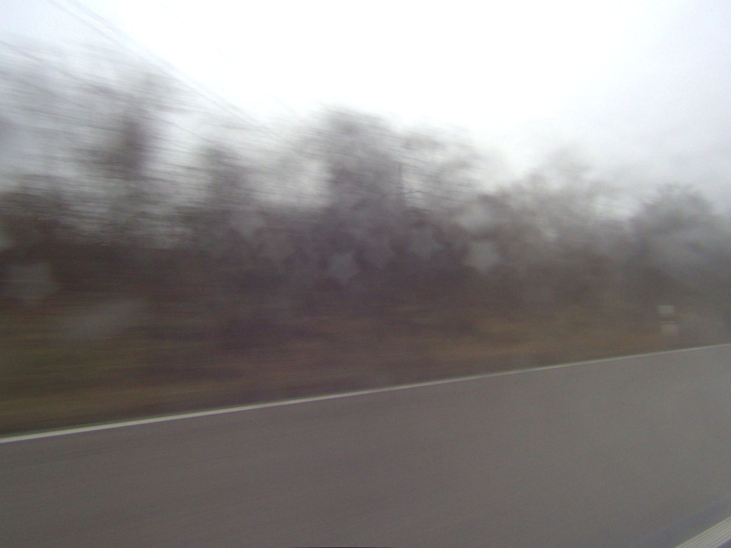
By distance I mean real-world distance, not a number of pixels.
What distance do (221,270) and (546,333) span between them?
890 cm

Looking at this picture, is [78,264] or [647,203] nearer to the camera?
[78,264]

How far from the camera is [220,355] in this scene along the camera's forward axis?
801cm

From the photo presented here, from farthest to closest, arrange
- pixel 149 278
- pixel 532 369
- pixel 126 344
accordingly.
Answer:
pixel 149 278
pixel 532 369
pixel 126 344

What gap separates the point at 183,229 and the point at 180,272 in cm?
162

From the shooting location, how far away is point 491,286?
14191 millimetres

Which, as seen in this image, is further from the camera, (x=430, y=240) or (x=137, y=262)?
(x=430, y=240)

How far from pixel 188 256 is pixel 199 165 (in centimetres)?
209

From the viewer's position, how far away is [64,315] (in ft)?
24.6

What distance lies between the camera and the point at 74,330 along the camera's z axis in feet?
24.1

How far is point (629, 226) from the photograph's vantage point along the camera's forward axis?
64.1 feet

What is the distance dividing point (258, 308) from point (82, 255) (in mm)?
3430

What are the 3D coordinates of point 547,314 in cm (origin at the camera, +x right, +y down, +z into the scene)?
(554, 118, 1398)

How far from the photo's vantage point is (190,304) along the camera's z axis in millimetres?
8872

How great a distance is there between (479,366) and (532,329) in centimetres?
575

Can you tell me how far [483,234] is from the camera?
14.6m

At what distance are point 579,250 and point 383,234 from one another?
9.40 meters

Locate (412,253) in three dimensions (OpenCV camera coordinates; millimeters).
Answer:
(1344, -564, 12974)

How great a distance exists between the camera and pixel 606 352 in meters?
9.79

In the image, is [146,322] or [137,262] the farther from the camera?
[137,262]

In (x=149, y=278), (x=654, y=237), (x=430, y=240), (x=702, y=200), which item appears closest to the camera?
(x=149, y=278)

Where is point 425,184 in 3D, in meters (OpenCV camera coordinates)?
(1.76, -2.56, 13.52)

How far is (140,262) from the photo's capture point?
9128 mm
